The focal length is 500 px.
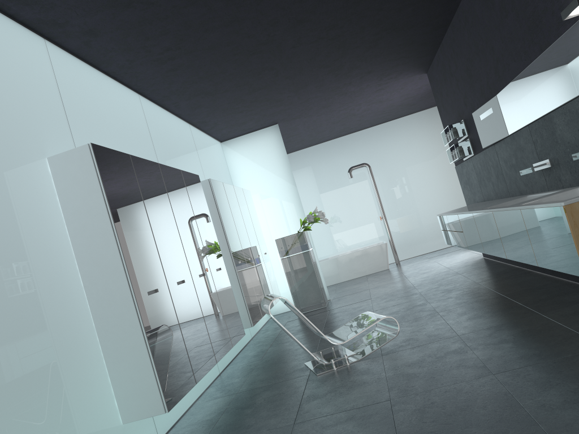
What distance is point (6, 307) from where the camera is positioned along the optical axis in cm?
311

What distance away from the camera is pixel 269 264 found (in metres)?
9.68

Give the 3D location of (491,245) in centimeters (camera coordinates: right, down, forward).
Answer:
(236, 21, 587)

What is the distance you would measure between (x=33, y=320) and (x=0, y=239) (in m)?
0.57

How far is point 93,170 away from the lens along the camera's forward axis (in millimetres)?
3975

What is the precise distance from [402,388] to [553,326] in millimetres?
1534

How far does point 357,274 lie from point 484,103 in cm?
656

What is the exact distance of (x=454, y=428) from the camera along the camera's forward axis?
303cm

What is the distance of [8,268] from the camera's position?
323 cm

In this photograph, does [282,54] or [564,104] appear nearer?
[564,104]

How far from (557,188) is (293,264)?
511cm

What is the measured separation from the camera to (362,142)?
45.5 ft

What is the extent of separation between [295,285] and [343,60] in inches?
164

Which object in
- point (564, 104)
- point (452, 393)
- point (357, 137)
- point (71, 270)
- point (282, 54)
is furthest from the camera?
point (357, 137)

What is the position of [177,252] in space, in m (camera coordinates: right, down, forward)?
(-1.14, 0.25, 5.10)

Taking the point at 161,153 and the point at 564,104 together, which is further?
the point at 161,153

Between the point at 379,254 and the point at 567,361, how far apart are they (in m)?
9.16

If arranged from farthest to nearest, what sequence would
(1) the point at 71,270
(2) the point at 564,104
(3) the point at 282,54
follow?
(3) the point at 282,54
(2) the point at 564,104
(1) the point at 71,270

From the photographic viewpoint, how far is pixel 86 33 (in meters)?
4.70

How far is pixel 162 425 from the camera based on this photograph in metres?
4.58

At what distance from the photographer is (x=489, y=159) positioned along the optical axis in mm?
7427

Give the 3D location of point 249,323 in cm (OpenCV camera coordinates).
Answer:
(-57, 136, 715)
